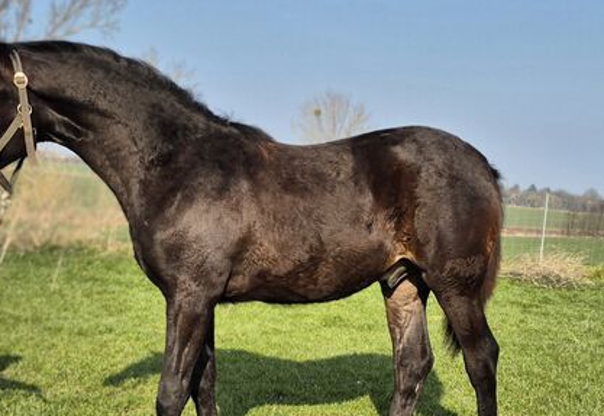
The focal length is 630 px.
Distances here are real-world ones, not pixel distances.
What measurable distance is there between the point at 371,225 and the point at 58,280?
10345mm

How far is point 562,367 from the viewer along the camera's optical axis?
7.40 meters

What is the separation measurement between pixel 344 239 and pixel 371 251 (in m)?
0.20

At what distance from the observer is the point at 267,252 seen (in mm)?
3538

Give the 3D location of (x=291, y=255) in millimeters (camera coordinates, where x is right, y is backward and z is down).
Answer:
(-58, -3575, 274)

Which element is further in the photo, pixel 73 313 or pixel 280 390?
pixel 73 313

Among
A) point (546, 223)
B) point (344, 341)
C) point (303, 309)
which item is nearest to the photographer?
point (344, 341)

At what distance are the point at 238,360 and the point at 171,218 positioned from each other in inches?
163

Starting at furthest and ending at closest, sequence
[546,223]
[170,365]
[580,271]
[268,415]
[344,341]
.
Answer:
[546,223]
[580,271]
[344,341]
[268,415]
[170,365]

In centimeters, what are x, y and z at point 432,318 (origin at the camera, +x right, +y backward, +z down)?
(214, -1030, 182)

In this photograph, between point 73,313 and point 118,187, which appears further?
point 73,313

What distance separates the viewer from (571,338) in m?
9.12

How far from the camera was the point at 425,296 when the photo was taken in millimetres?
4431

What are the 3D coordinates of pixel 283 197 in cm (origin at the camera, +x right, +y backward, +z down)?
(-11, -362, -6)

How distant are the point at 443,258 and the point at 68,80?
2.35m

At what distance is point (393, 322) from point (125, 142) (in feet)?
7.17

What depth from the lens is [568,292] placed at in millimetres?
13515

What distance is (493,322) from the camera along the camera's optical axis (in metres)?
10.2

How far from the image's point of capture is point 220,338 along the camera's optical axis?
8.46 metres

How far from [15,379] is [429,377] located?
4251mm

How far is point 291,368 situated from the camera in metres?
6.86

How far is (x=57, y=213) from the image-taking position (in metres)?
17.3

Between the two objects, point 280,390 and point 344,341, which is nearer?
point 280,390
